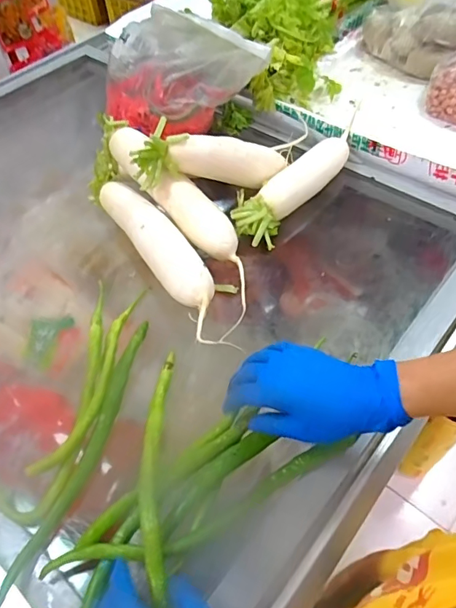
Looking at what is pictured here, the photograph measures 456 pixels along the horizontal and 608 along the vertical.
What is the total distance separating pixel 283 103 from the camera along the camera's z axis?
2.608ft

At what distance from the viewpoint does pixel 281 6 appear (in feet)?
2.859

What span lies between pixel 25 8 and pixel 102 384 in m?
1.959

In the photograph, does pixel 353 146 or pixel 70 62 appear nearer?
pixel 353 146

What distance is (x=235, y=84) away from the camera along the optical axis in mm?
738

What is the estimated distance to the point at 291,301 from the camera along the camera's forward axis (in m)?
0.823

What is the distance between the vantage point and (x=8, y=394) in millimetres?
640

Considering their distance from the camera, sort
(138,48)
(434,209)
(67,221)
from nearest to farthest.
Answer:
(434,209), (138,48), (67,221)

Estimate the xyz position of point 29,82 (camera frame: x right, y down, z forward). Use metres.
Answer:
(-0.418, -0.467, 0.992)

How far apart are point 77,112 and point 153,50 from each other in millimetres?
346

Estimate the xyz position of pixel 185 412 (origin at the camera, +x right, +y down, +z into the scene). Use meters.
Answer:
(-0.055, 0.140, 0.627)

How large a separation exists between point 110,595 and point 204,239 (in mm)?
393

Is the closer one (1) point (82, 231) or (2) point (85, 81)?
(1) point (82, 231)

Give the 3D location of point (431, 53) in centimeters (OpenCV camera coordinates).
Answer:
(36.2, -44.7, 83.4)

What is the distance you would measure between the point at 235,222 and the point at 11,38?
180.8 centimetres

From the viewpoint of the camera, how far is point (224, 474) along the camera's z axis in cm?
44.9

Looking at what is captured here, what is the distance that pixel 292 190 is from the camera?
0.664m

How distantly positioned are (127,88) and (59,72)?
0.339m

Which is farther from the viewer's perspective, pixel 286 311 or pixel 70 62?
pixel 70 62

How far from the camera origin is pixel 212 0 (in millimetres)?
924

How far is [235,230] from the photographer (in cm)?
62.4

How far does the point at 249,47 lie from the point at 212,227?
0.945 ft

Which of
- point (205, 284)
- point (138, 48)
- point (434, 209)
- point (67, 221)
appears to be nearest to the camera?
point (205, 284)
